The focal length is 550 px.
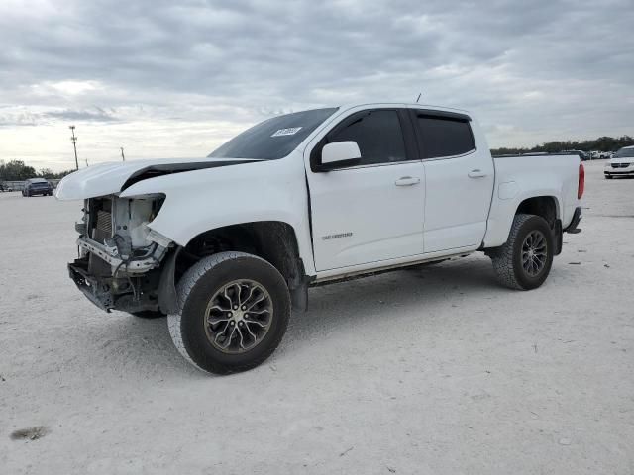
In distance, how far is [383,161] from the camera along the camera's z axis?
475 centimetres

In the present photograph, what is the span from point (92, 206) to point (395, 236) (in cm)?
251

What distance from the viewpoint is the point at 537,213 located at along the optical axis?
645cm

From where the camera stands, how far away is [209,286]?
12.2ft

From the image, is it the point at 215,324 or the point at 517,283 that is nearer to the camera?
the point at 215,324

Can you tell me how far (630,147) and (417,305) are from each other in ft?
89.1

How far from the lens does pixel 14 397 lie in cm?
365

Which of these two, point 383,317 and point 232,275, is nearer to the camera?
point 232,275

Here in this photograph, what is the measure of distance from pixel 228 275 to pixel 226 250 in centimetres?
66

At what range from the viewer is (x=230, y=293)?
12.7 ft

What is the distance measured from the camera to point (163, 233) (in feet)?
11.7

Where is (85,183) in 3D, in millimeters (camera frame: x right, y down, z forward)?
(-1556, -363, 3699)

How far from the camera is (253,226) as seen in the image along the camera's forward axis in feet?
13.8

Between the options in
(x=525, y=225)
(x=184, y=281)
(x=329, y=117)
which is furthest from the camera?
(x=525, y=225)

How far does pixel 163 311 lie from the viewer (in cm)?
370

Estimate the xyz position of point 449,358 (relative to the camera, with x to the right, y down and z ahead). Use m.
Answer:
(0.96, 0.88, 4.00)

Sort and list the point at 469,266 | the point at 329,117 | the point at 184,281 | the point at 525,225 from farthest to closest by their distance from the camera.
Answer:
the point at 469,266 → the point at 525,225 → the point at 329,117 → the point at 184,281

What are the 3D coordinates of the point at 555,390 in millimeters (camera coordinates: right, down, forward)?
(1474, 947, 3402)

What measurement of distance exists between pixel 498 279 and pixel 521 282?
0.78 feet

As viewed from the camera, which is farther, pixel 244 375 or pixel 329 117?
pixel 329 117

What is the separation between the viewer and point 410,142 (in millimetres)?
5000

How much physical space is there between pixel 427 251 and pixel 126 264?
8.80 ft

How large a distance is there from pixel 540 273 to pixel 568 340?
1812 mm
